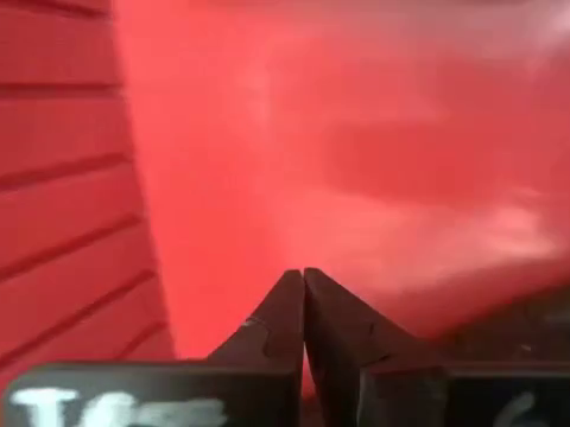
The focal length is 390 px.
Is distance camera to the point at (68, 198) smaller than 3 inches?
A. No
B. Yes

A

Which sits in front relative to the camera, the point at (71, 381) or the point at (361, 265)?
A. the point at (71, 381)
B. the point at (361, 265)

A

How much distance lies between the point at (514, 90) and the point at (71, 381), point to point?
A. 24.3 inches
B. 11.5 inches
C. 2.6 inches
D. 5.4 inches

D

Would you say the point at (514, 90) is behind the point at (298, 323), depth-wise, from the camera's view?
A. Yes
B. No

A

